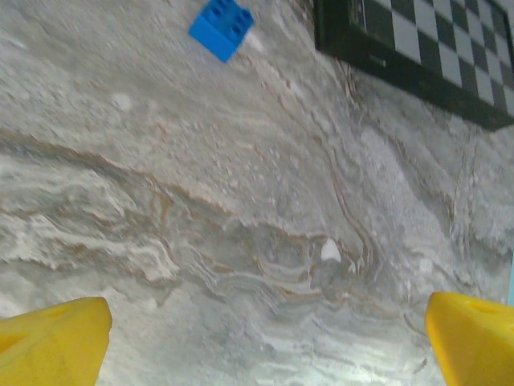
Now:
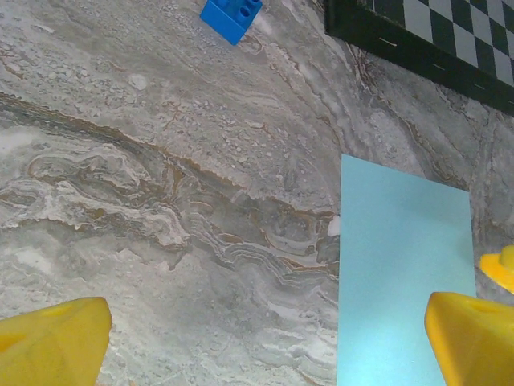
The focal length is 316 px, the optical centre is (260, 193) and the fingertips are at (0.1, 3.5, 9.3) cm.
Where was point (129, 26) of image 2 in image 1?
[112, 42]
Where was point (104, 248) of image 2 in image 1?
[84, 289]
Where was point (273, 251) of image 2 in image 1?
[266, 279]
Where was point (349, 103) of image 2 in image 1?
[340, 121]
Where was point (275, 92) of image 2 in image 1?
[266, 111]
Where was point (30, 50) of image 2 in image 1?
out of view
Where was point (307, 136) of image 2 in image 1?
[300, 156]
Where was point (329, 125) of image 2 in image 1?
[321, 145]
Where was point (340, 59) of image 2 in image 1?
[331, 77]
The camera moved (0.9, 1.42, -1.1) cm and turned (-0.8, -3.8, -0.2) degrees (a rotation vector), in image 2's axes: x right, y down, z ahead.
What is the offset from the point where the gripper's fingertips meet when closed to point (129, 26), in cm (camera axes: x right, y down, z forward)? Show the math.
In image 1: (112, 42)
Lens distortion: small
With the camera's turn undone = (112, 42) rotated by (0.8, 3.8, 0.2) degrees = (136, 40)
Disparity in y = 40 - 26 = 14 px
Pixels from centre = 40 - 193 = -153 px
Depth = (focal length * move down - pixels from centre * move ahead) / disparity = (316 * 1.42 - (-153) * (-1.1)) / 14 = (448.72 - 168.3) / 14 = 280.42 / 14 = 20.0 cm
Right of the camera: about -8.5 cm
Down from the camera: about -10.6 cm
From the fingertips = (right, down, depth) - fingertips = (-8.5, -10.6, 20.0) - (0.1, 3.5, 9.3) = (-8.6, -14.1, 10.7) cm
Between the fingers? no
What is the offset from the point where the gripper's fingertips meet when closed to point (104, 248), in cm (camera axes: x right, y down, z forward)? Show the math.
In image 1: (84, 289)
Lens distortion: small
With the camera's turn undone = (84, 289) rotated by (0.8, 3.8, 0.2) degrees = (111, 281)
Disparity in y = 281 - 248 = 33 px
Pixels from centre = 281 - 193 = 88 px
Depth = (focal length * move down - pixels from centre * move ahead) / disparity = (316 * 1.42 - 88 * (-1.1)) / 33 = (448.72 - (-96.8)) / 33 = 545.52 / 33 = 16.5 cm
Right of the camera: about -8.3 cm
Down from the camera: about 2.9 cm
From the fingertips = (right, down, depth) - fingertips = (-8.3, 2.9, 16.5) - (0.1, 3.5, 9.3) = (-8.4, -0.6, 7.2) cm
Between the fingers? no
